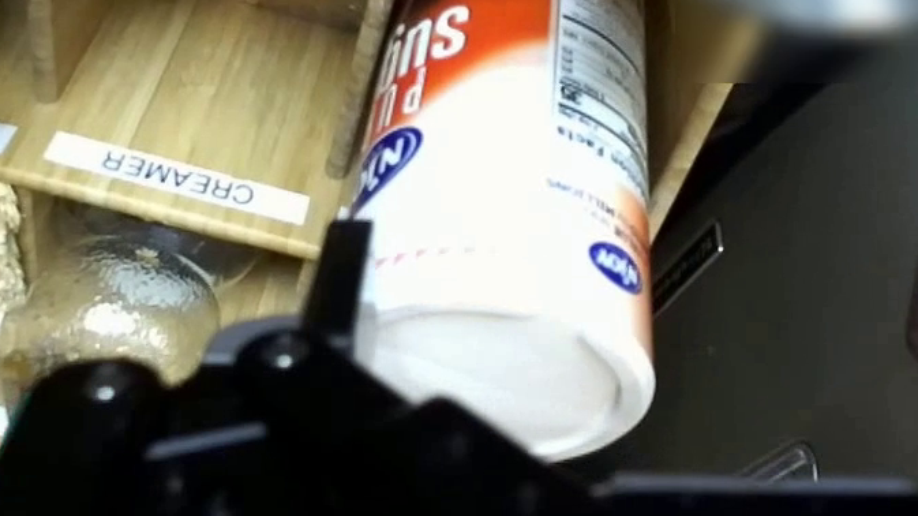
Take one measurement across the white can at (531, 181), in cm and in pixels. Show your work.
Real size ≈ 7.1 cm
Opposite edges: (359, 186), (647, 178)
Size in pixels = √((647 - 359)² + (186 - 178)²) = 288 px
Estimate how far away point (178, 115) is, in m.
0.34
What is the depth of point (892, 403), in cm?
27.7
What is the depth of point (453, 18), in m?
0.26
